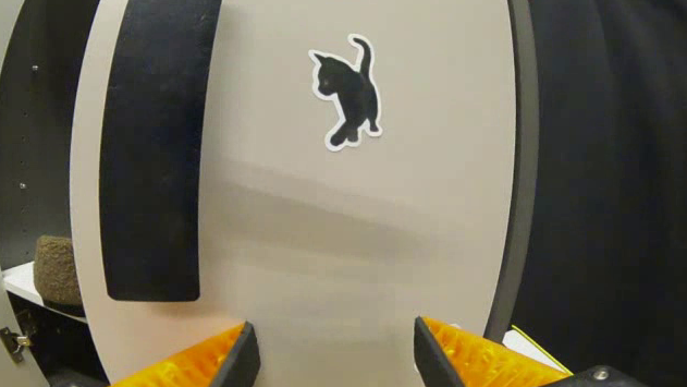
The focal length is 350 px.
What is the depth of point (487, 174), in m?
0.165
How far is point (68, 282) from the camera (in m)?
0.198
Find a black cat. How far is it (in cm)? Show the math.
Pixel: (347, 88)
Endpoints: (316, 96), (376, 88)
Apparent span = √((376 − 316)² + (96 − 88)²) = 61 px
Actual span ≈ 2.8 cm
Distance = focal length × actual span / apparent span = 350 × 2.8 / 61 = 16.1 cm
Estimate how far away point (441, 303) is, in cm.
16.1
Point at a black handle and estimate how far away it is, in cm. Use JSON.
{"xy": [158, 77], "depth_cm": 11.6}
